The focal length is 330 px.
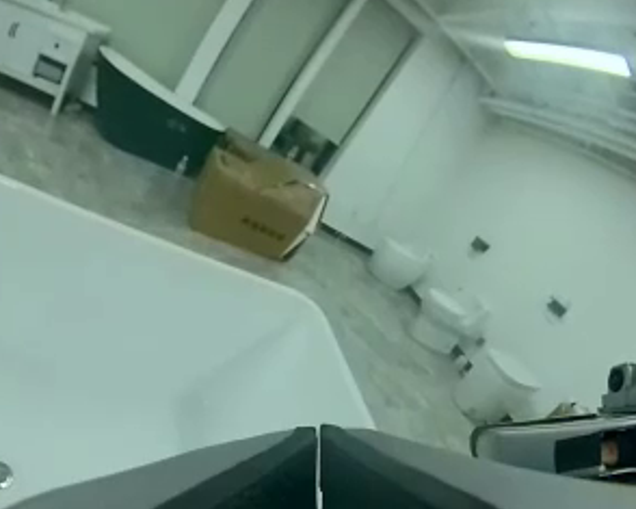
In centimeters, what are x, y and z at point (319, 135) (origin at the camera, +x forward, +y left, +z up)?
(366.7, -1.7, 137.8)

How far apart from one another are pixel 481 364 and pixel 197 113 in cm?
319.3

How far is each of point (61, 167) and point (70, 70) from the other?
3.770 ft

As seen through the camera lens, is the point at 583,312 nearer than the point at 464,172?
Yes

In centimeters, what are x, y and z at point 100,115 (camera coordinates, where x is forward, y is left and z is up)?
(235.0, 182.6, 118.9)

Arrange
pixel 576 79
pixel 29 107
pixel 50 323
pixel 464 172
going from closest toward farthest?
pixel 50 323, pixel 29 107, pixel 576 79, pixel 464 172

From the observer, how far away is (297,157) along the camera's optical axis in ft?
12.186

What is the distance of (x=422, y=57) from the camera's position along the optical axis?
11.302ft

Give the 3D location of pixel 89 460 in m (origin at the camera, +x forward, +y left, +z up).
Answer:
(0.621, 0.562, -0.505)

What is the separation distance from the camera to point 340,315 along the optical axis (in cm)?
242.6

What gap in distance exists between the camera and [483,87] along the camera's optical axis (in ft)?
12.455

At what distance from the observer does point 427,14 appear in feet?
10.382

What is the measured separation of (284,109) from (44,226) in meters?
3.120

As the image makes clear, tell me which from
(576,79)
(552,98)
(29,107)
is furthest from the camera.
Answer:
(552,98)

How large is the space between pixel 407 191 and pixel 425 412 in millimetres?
2931

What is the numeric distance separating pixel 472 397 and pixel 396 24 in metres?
3.846

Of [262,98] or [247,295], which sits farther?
[262,98]

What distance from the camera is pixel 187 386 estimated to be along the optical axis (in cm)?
92.6

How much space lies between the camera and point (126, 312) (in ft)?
2.558

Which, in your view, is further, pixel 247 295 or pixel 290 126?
pixel 290 126

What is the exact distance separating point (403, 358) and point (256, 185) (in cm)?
170.2

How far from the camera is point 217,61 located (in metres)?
2.968

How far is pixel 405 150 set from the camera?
12.878 ft
